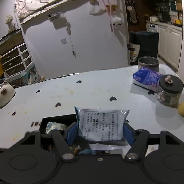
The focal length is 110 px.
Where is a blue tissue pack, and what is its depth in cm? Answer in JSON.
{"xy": [146, 79], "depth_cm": 41.9}
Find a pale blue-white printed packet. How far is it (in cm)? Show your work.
Position in the image: (101, 124)
Endpoints: (100, 142), (102, 109)
Apparent span = √((102 − 100)² + (142 − 109)²) = 33 px
Real span ≈ 4.0 cm
Distance = focal length × real span ÷ apparent span = 110 × 4.0 ÷ 33 = 13.3 cm
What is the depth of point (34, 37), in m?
0.95
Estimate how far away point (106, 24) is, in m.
0.94
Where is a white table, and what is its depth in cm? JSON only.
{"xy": [84, 92], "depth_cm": 49.3}
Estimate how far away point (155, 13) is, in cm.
217.4
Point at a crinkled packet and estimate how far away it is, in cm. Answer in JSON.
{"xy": [56, 126], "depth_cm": 27.3}
